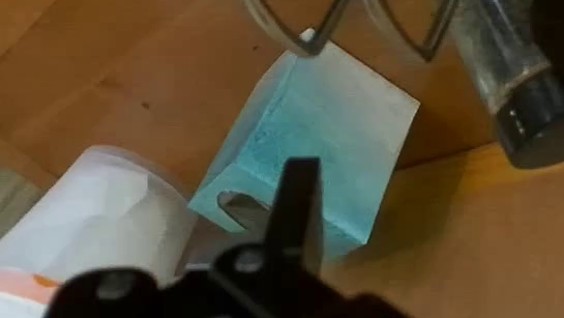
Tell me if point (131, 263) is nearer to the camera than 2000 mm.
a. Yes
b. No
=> a
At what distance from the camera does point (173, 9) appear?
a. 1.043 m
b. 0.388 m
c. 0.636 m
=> c
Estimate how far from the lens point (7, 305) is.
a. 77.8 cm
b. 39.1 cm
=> a
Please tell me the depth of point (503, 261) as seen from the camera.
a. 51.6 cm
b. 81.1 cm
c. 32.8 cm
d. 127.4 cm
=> a
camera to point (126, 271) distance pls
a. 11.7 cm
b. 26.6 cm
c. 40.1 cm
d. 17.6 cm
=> a
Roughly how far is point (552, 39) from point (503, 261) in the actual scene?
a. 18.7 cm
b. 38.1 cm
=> b
